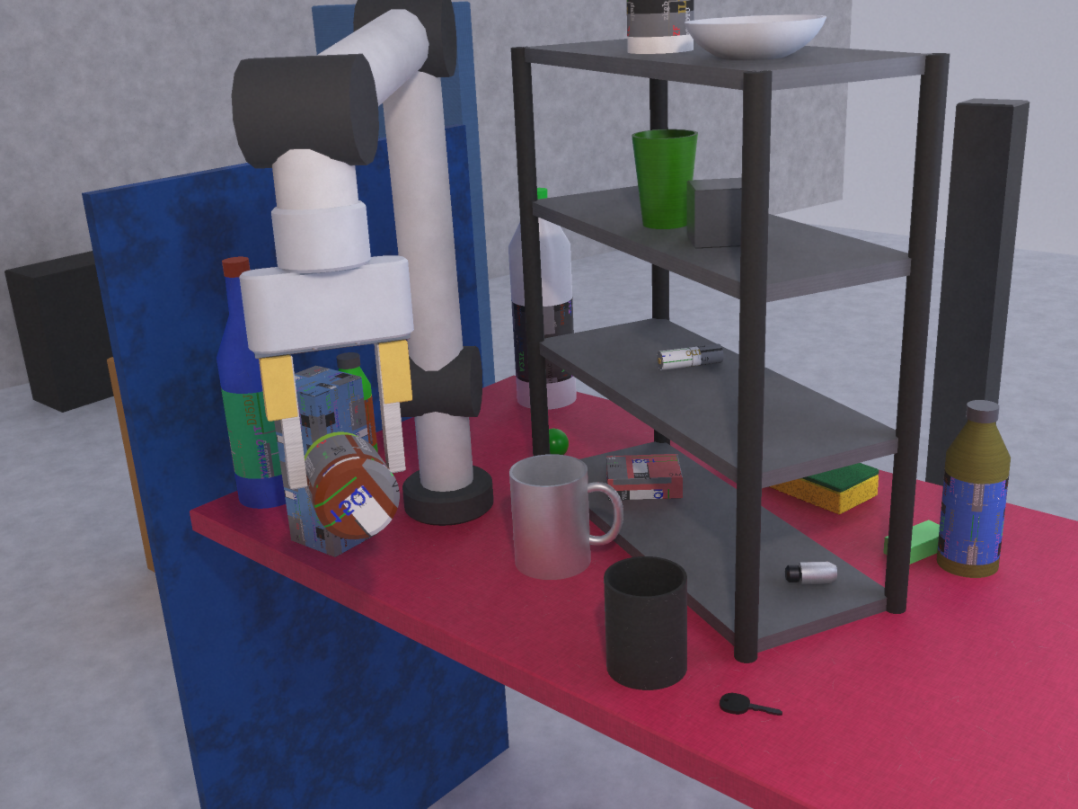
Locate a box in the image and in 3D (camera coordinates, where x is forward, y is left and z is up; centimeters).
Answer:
(645, 476), at (131.9, -12.4, -8.4)

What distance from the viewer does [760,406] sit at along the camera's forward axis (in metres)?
0.947

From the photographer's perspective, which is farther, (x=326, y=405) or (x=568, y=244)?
(x=568, y=244)

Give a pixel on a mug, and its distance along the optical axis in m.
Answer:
(555, 516), 1.166 m

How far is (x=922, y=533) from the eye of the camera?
120.6 centimetres

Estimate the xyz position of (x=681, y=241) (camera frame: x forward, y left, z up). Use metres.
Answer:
(1.079, -0.135, 0.155)

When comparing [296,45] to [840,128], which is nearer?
[296,45]

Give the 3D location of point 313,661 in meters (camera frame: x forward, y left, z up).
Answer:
(1.709, 0.339, -0.386)

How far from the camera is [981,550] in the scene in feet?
3.751

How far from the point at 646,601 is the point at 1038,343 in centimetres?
358.8

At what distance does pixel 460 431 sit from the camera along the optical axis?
51.47 inches

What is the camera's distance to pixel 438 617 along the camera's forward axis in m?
1.135

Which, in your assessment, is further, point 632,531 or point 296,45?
point 296,45

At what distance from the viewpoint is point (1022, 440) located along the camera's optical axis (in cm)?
332.0

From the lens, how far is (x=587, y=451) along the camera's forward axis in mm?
1500

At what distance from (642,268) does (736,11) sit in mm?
1494

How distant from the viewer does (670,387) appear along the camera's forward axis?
118.9 centimetres

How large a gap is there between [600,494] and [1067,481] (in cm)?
218.1

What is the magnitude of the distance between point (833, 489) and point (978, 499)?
196mm
